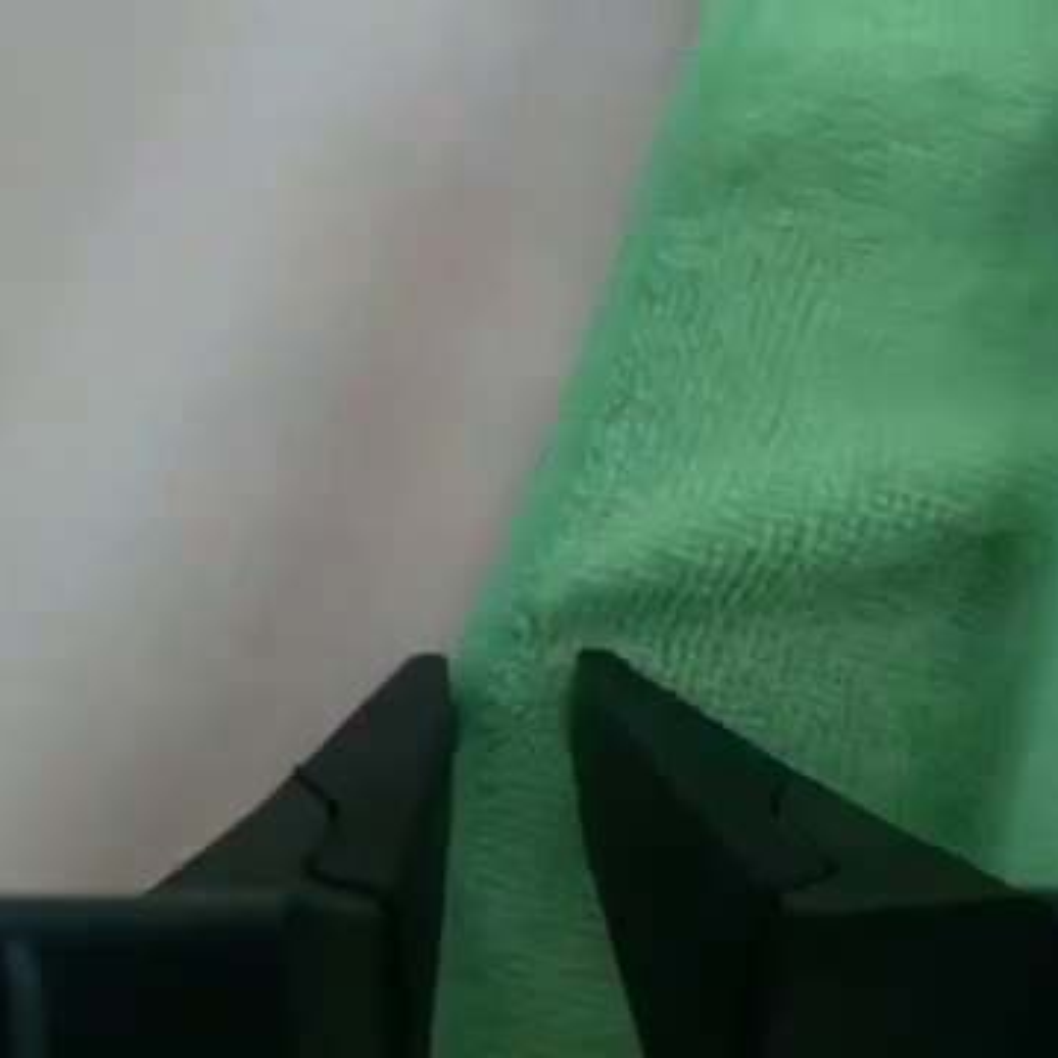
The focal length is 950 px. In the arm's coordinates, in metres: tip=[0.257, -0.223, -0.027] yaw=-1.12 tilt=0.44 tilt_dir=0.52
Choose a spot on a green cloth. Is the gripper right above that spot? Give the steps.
Green cloth: at (812, 530)
Spot straight below the gripper: (512, 704)
Error right in the picture ~ 0.029 m
Error up in the picture ~ 0.018 m
Picture right, in the arm's axes = (cos(yaw), sin(yaw)) = (cos(-1.12), sin(-1.12)) = (0.436, -0.900)
Picture up, in the arm's axes = (-sin(yaw), cos(yaw)) = (0.900, 0.436)
Move = error right * picture right + error up * picture up = 0.029 * (0.436, -0.900) + 0.018 * (0.900, 0.436) = (0.029, -0.018) m
Target = tip + move = (0.257, -0.223) + (0.029, -0.018) = (0.286, -0.241) m
Length of the move = sqrt(0.029**2 + (-0.018)**2) = 0.034 m
Lined up (within 0.02 m)? 0.034 >= 0.02, so no
